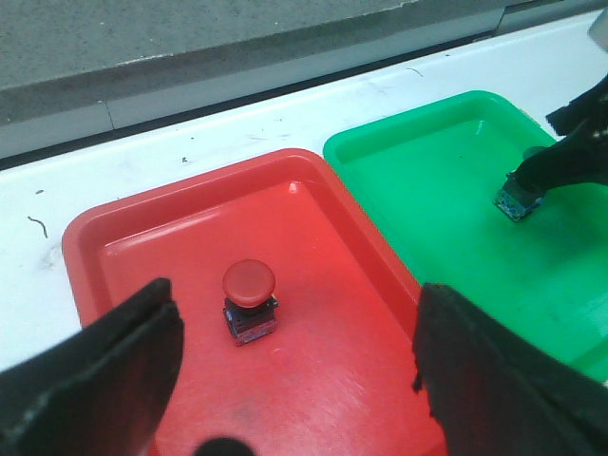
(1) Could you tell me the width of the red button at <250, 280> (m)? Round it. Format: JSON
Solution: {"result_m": 0.04}
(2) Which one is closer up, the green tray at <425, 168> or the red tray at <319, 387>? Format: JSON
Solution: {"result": "red tray"}
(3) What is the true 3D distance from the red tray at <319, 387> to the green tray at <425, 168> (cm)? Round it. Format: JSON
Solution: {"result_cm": 28}
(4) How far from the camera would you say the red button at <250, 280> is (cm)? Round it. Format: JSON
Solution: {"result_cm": 34}
